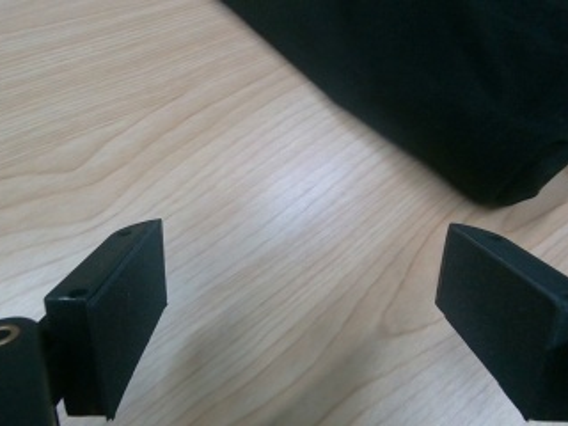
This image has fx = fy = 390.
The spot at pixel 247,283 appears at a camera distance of 12.9 centimeters.
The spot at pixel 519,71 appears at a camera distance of 18.5 centimeters.
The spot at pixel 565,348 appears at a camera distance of 6.6 centimeters.
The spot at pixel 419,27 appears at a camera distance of 19.7 centimeters.
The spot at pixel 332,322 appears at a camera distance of 12.5 centimeters.
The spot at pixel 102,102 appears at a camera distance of 16.7 centimeters.
